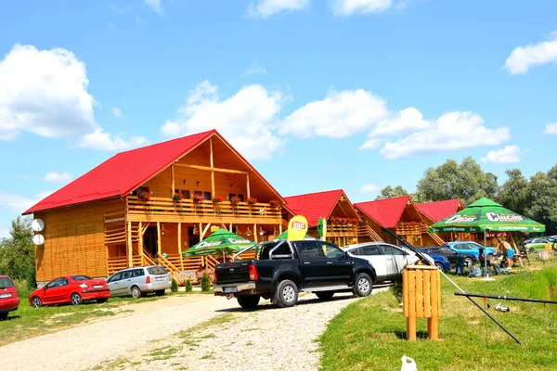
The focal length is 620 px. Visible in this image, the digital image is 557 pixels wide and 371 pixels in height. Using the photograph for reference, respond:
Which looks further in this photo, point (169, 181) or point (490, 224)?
point (169, 181)

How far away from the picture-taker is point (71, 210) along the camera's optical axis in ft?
110

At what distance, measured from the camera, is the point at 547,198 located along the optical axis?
250 feet

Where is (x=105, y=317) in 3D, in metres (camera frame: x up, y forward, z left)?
(-4.11, 19.17, 5.38)

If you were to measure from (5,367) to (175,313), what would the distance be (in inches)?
280

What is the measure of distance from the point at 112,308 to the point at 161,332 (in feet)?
27.5

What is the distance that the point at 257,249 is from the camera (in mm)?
17797

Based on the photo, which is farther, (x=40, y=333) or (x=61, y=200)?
(x=61, y=200)

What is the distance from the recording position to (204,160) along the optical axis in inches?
1475

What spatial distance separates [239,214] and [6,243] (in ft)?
75.5

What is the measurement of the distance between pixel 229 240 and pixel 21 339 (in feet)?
37.7

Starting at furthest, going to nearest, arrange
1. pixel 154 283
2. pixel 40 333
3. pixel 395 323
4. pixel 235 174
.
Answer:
pixel 235 174
pixel 154 283
pixel 40 333
pixel 395 323

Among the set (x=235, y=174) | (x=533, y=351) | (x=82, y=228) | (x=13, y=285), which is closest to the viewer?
(x=533, y=351)

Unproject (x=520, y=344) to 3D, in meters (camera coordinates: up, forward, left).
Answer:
(-2.31, 8.94, -3.50)

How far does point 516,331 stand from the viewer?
10008mm

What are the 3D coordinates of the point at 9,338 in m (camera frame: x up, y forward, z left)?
(-4.00, 16.16, 7.04)

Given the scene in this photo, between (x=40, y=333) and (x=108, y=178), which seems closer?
(x=40, y=333)

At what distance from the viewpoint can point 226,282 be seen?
1648 cm

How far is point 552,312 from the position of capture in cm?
1346

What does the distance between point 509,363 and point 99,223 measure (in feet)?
88.0

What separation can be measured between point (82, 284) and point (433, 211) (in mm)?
43188

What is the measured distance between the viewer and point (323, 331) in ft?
37.2

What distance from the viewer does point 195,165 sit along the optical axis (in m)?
35.6
